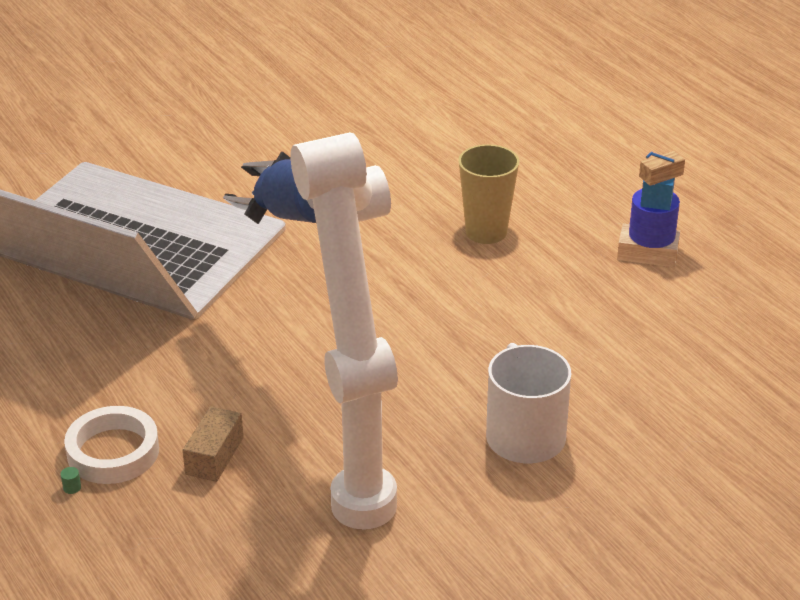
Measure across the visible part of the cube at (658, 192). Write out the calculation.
True span ≈ 3.7 cm
Endpoints: (642, 191), (672, 194)
Apparent span = sqrt((672 - 642)^2 + (194 - 191)^2) = 30 px
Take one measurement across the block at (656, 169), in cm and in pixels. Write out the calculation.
True span ≈ 6.0 cm
Endpoints: (639, 175), (684, 160)
Apparent span = sqrt((684 - 639)^2 + (175 - 160)^2) = 47 px
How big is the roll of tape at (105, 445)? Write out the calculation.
True span ≈ 10.0 cm
Endpoints: (66, 451), (157, 438)
Apparent span = sqrt((157 - 66)^2 + (451 - 438)^2) = 92 px
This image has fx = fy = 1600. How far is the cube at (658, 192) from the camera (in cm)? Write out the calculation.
Distance from the camera = focal length * true span / apparent span = 1600 * 3.7 / 30 = 197.3 cm
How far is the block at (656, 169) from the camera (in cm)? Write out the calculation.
Distance from the camera = focal length * true span / apparent span = 1600 * 6.0 / 47 = 204.3 cm
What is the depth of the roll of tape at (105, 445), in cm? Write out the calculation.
Distance from the camera = focal length * true span / apparent span = 1600 * 10.0 / 92 = 173.9 cm
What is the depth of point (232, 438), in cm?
177.0
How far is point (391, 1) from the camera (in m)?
2.653
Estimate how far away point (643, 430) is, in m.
1.814
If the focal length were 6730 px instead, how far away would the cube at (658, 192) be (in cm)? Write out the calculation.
Distance from the camera = focal length * true span / apparent span = 6730 * 3.7 / 30 = 830.0 cm
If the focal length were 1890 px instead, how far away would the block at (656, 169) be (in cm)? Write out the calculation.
Distance from the camera = focal length * true span / apparent span = 1890 * 6.0 / 47 = 241.3 cm
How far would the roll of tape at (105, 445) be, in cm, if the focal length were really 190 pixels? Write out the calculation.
Distance from the camera = focal length * true span / apparent span = 190 * 10.0 / 92 = 20.7 cm
